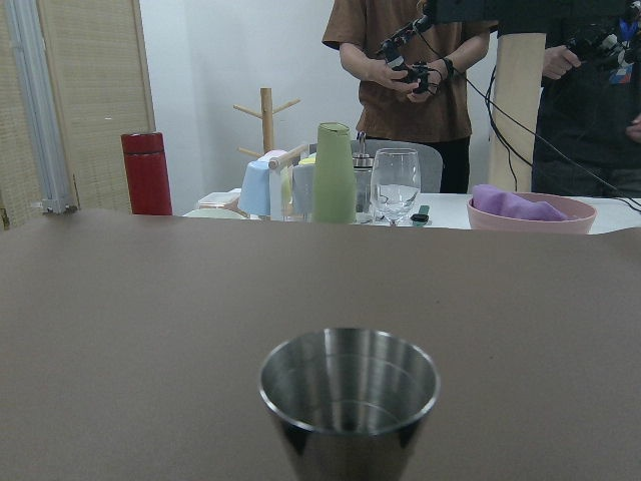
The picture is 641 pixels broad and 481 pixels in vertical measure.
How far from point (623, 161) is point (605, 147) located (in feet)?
0.23

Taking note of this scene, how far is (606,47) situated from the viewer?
110.1cm

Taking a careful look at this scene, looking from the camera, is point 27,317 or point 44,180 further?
point 44,180

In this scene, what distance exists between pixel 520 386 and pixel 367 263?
0.779 ft

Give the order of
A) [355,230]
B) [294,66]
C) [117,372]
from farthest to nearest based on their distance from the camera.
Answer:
[294,66] > [355,230] > [117,372]

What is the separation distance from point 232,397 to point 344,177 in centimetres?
45.7

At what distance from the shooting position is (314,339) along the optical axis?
0.14 metres

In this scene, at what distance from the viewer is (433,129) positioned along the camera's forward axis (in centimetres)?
153.3

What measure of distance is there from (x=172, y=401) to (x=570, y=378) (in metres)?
0.26

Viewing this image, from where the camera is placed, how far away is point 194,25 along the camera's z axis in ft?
8.03

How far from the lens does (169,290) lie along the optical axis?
1.505 feet

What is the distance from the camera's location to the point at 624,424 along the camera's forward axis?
26.8cm

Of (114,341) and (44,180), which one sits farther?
(44,180)

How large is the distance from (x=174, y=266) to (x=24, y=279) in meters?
0.15

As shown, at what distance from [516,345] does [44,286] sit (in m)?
0.45

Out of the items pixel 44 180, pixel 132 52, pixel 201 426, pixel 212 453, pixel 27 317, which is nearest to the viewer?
pixel 212 453

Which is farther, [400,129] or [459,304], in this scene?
[400,129]

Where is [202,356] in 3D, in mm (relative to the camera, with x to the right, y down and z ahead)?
(-87, 84, 345)

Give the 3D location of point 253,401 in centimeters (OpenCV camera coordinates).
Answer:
(-4.2, 10.0, 29.5)

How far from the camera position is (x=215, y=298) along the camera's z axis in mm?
439

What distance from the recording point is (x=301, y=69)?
2.45m

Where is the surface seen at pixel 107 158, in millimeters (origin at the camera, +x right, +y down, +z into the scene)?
(-762, -301, 1663)

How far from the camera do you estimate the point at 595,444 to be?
0.25 metres
